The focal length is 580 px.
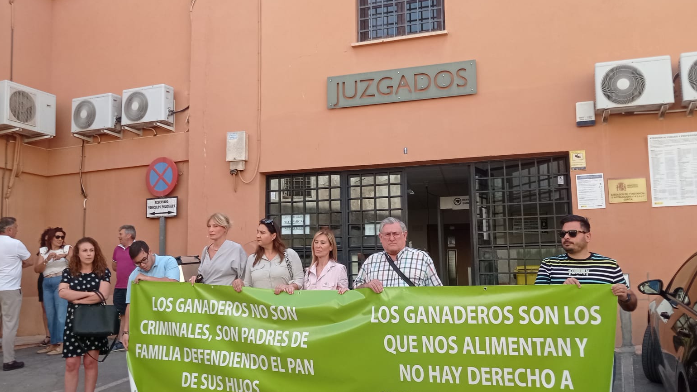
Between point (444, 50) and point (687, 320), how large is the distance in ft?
15.9

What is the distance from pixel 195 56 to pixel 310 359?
6.38 meters

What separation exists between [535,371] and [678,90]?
4618 mm

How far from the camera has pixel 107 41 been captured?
1047 cm

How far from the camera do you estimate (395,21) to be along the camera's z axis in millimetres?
8517

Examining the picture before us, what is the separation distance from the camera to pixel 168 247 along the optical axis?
31.0 ft

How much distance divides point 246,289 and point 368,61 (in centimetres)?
450

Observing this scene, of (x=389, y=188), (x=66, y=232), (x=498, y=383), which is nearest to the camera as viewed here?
(x=498, y=383)

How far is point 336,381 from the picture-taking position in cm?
462

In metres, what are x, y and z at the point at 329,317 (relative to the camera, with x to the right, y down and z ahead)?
(-0.16, 1.00, 4.72)

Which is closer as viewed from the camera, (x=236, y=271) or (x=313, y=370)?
(x=313, y=370)

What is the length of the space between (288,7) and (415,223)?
9077 millimetres

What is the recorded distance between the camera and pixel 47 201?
1054 cm

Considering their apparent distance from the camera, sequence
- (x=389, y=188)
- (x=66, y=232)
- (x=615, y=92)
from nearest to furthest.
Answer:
(x=615, y=92) < (x=389, y=188) < (x=66, y=232)

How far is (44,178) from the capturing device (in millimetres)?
10522

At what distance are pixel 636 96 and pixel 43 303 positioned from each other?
875 cm

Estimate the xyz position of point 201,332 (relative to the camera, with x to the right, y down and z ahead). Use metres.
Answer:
(-1.33, 1.23, 5.14)

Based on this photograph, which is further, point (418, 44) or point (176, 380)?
point (418, 44)

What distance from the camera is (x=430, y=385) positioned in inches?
172

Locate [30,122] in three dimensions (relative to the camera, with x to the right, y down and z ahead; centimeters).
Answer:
(-549, -127, 964)

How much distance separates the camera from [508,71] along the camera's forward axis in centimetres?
781

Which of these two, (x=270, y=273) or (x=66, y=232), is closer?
(x=270, y=273)

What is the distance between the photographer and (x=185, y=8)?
391 inches
